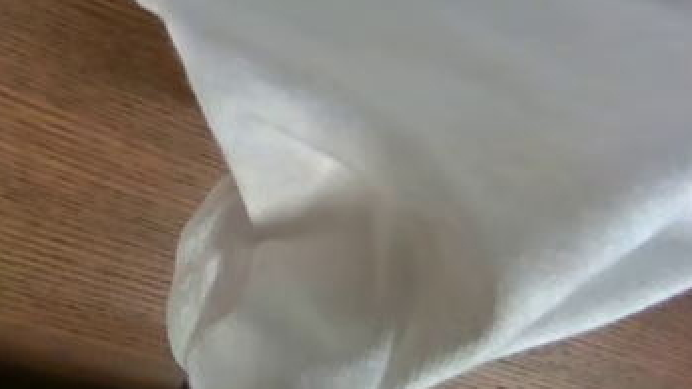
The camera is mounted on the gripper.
Question: Say the depth of pixel (x=461, y=98). Roughly is fine.
Answer: Somewhere near 154 mm.

Question: How far into the scene is pixel (x=441, y=152), counting from the camera? Roughly is fine.
Answer: 156 mm from the camera.

Question: What's the camera's distance to pixel (x=389, y=90)? Roughly is fine.
Answer: Looks like 148 mm.

Question: Depth estimate for pixel (x=505, y=14), please. Roughly is fine.
Answer: Looks like 149 mm.

Question: From where this photo was taken, how far away is pixel (x=509, y=50)? Roughly is fine.
Answer: About 153 mm from the camera.

Question: Depth estimate for pixel (x=170, y=246), please. Roughly is fine.
Answer: It's 160 mm away.

Question: Work out how far pixel (x=389, y=90) is from pixel (x=461, y=98). Roughly is fine.
Answer: The distance is about 18 mm.

Question: How much distance separates the camera from pixel (x=116, y=192)? Roughly is fine.
Answer: Looks like 149 mm.

